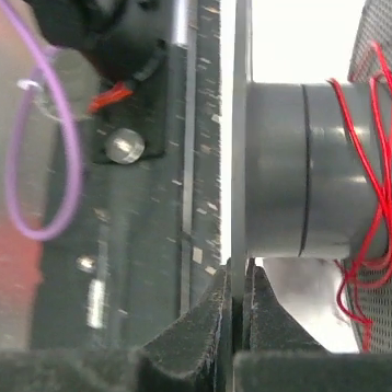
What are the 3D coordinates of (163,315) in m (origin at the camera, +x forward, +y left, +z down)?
(0.318, 0.023, 0.087)

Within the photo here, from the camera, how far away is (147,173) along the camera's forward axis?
36.5 cm

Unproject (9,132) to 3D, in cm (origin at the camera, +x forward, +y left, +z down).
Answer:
(44.0, 17.5, -5.9)

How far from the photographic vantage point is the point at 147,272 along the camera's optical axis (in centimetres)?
33.5

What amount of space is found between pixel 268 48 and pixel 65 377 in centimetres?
36.3

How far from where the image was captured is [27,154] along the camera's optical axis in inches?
16.59

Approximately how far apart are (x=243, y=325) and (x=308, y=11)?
33.7cm

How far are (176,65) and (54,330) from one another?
0.24 meters

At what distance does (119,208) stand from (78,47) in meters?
0.13

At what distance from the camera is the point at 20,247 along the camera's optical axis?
385 mm

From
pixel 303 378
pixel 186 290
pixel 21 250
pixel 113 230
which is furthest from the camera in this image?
pixel 21 250

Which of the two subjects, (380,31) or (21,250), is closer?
(380,31)

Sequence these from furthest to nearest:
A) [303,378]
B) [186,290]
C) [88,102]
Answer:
[88,102] → [186,290] → [303,378]

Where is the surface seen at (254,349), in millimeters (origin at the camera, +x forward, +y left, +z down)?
(78, -11, 29)

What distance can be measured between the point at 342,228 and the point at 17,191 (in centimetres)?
32.6

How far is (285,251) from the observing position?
0.18 metres

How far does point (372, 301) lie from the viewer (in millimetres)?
179

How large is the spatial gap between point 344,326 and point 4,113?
1.232ft

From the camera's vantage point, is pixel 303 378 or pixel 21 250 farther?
pixel 21 250

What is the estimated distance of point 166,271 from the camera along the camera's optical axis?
1.083 feet

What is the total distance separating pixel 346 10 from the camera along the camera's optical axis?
346 mm

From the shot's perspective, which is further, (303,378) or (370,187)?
(370,187)

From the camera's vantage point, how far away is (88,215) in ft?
1.21
